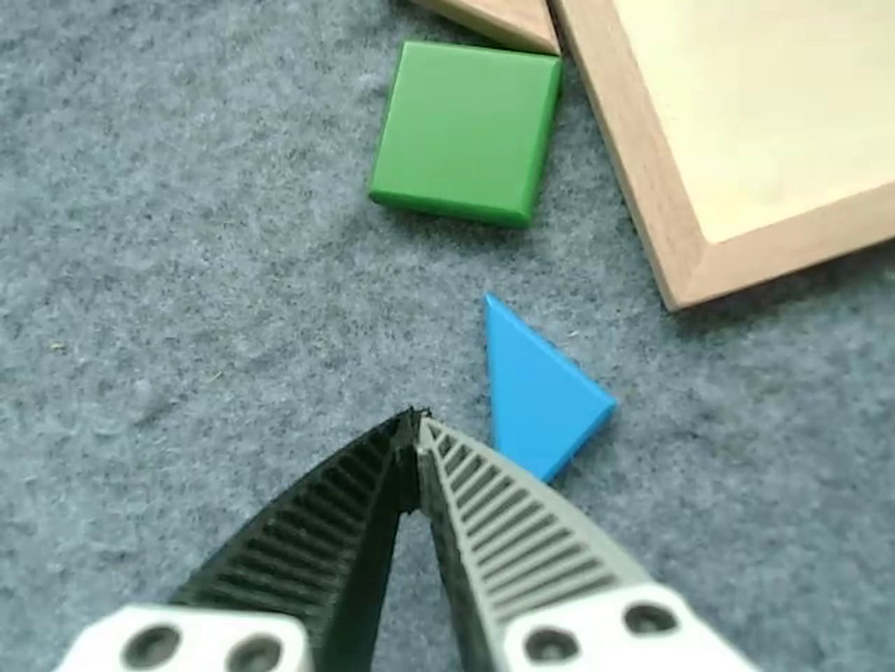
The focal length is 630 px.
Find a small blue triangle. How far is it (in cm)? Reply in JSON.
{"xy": [548, 406], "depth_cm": 12.6}
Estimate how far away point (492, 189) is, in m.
0.130
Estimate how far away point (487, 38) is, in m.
0.142
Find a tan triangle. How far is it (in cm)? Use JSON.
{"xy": [520, 24], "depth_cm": 13.2}
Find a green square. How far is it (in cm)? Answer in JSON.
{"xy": [470, 108], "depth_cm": 13.3}
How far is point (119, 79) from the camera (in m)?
0.158
